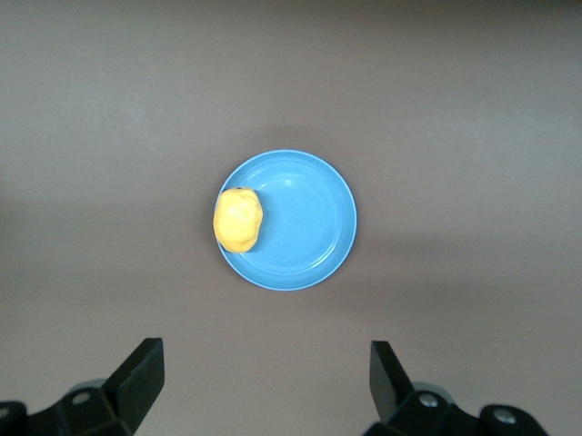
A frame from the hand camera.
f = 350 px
The camera sees the potato located at 238,220 at a depth of 45.2 centimeters.
Taking depth into account, the potato located at 238,220 and the point at 482,91 are 37.9 centimeters apart.
The Euclidean distance from the point at 485,99 to the point at 386,126 measures 14.3 centimeters.
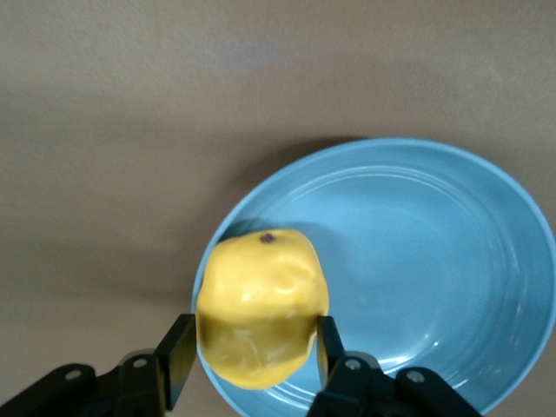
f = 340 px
The camera sees the potato located at 261,308 at a depth of 13.8 centimeters.
Taking depth into account, the plate located at 417,261 and the potato located at 261,308 are 10.1 centimeters apart.
The Euclidean distance from the point at 194,303 to the point at 202,339 measures 1.6 centimeters.
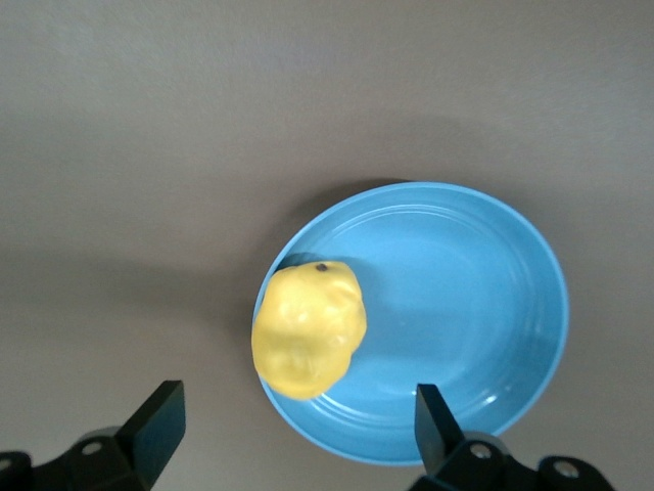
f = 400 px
The camera sees the potato located at 310,329 at a depth of 20.0 centimeters.
Taking depth into account, the point at 271,329 and the point at 24,195 are 16.4 centimeters apart.
The Euclidean distance from the potato located at 310,329 to the point at 61,411 measures 19.8 centimeters.
